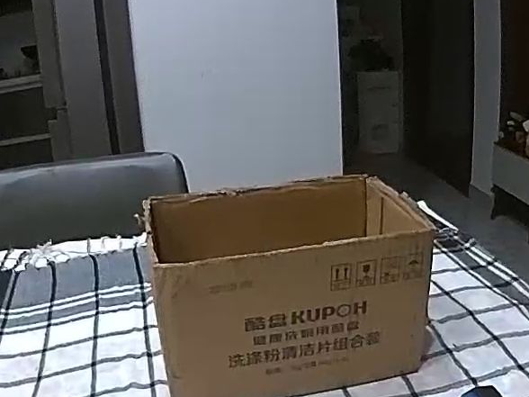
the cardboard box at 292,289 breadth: 22.8 cm
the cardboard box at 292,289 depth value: 43.1 cm
